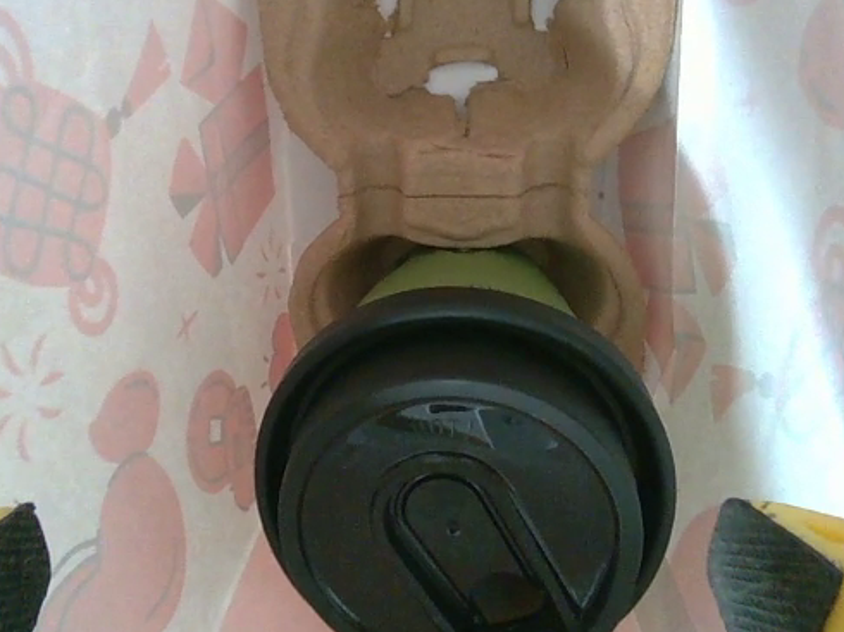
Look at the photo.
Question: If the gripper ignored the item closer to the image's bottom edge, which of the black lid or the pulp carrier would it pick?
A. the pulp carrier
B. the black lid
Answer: A

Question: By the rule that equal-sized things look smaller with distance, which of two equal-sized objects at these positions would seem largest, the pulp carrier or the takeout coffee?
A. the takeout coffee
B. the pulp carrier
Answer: A

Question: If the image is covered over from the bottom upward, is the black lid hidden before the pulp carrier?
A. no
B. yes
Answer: B

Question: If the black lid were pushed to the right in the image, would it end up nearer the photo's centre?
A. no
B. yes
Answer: A

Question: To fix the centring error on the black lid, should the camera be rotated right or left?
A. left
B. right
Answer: B

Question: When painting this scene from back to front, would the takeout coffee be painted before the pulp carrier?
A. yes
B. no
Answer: B

